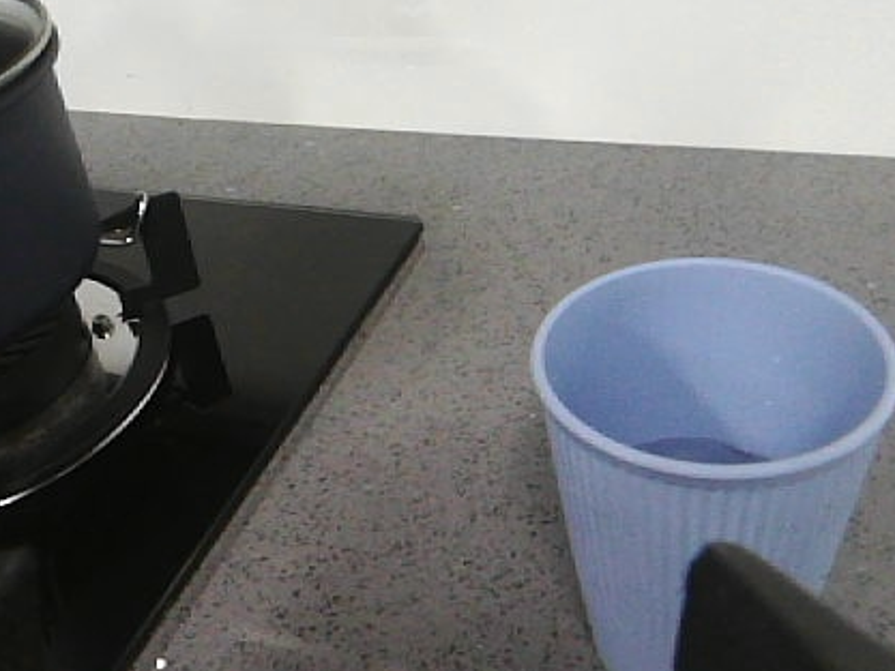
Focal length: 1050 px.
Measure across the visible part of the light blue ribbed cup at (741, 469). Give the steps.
True size ≈ 7.5 cm
Endpoints: (563, 509), (877, 439)
Apparent size = √((877 − 563)² + (509 − 439)²) = 322 px
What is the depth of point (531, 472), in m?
0.38
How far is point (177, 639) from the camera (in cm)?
33.8
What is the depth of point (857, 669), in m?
0.09
